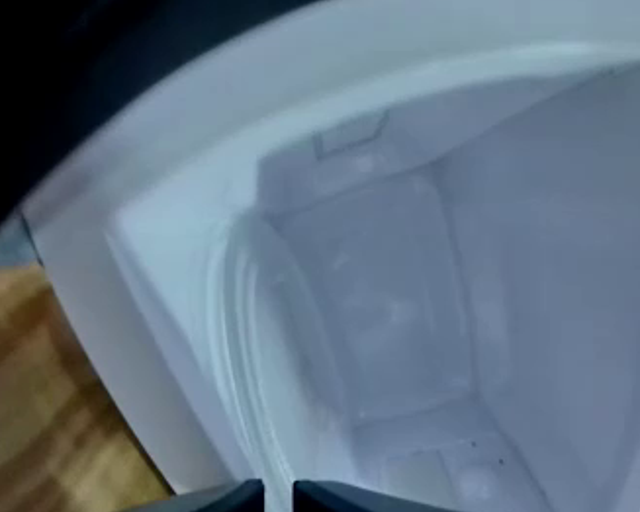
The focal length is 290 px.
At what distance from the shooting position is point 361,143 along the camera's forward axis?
9.99 inches

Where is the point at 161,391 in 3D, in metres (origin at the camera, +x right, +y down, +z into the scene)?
(-0.045, 0.037, 0.069)

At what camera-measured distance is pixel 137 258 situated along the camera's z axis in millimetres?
69

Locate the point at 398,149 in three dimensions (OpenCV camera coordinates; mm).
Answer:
(70, -97, 271)

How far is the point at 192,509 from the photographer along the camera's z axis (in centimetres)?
5.8

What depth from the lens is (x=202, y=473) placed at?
73 millimetres

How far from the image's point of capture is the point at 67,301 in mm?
64

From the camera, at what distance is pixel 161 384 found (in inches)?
2.71

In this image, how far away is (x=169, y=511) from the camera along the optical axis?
0.178 ft

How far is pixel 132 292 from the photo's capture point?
0.066 metres

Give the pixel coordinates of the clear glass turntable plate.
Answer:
(251, 352)
